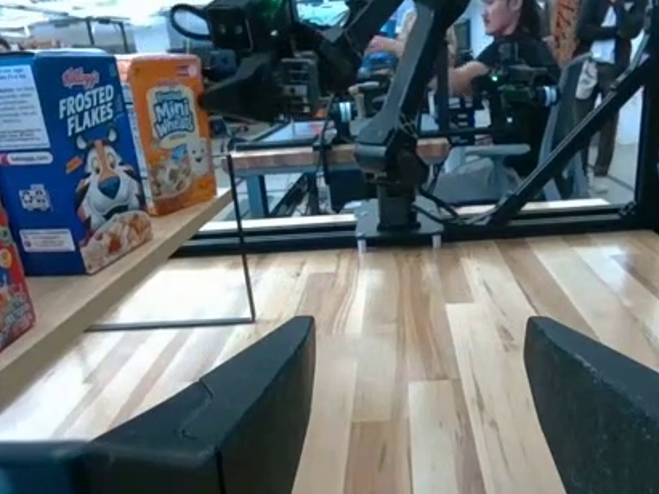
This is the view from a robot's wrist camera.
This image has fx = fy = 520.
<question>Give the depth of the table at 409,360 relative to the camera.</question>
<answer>459 mm</answer>
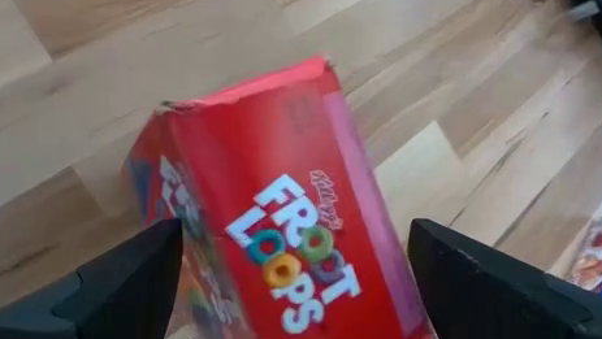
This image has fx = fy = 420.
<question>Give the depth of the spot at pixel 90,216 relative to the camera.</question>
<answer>178 mm</answer>
